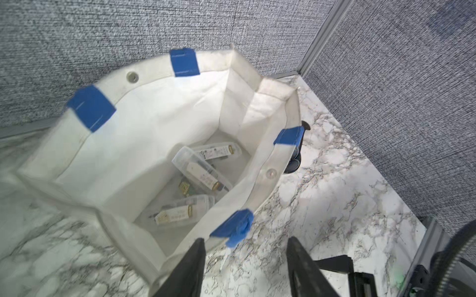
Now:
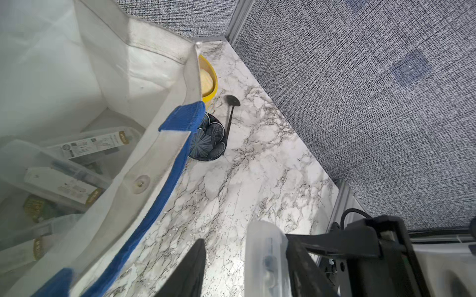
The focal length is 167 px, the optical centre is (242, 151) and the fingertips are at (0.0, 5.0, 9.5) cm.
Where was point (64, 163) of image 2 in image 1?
[203, 162]
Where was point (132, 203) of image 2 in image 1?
[267, 184]
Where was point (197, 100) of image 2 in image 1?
[297, 125]
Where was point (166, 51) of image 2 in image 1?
[276, 94]
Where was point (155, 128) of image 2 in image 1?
[268, 142]
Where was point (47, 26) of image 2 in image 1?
[216, 84]
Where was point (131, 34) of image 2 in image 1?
[260, 86]
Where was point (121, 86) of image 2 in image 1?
[238, 116]
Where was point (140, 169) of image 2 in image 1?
[268, 165]
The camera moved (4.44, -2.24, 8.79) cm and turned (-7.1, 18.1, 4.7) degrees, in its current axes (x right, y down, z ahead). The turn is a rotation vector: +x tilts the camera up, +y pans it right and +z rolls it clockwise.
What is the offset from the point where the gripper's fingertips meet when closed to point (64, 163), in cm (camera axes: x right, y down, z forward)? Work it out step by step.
Same point in image 1: (203, 162)
Lens distortion: small
With the camera's turn undone = (203, 162) rotated by (7.1, -18.1, -4.7) degrees = (141, 147)
Shift in x = 141 − 64 = 77 px
Pixels from centre = 141 − 242 = -101 px
Depth = (focal length × move right − pixels from centre × move ahead) ÷ shift = (167 × 4.44 − (-101) × 8.79) ÷ 77 = (741.48 − (-887.79)) ÷ 77 = 1629.27 ÷ 77 = 21.2 cm
Right of the camera ≈ -22.8 cm
Down from the camera ≈ 1.5 cm
Offset = (right, down, depth) − fingertips = (-22.8, 1.5, 21.2) − (0.0, 5.0, 9.5) = (-22.8, -3.5, 11.7) cm
Between the fingers? no
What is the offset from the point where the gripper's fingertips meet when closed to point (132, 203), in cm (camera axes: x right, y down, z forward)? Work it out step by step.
Same point in image 1: (267, 184)
Lens distortion: small
With the camera's turn undone = (267, 184) rotated by (7.1, -18.1, -4.7) degrees = (216, 163)
Shift in x = 216 − 132 = 84 px
Pixels from centre = 216 − 242 = -26 px
Depth = (focal length × move right − pixels from centre × move ahead) ÷ shift = (167 × 4.44 − (-26) × 8.79) ÷ 84 = (741.48 − (-228.54)) ÷ 84 = 970.02 ÷ 84 = 11.5 cm
Right of the camera ≈ -7.6 cm
Down from the camera ≈ 3.4 cm
Offset = (right, down, depth) − fingertips = (-7.6, 3.4, 11.5) − (0.0, 5.0, 9.5) = (-7.6, -1.6, 2.0) cm
Between the fingers? no
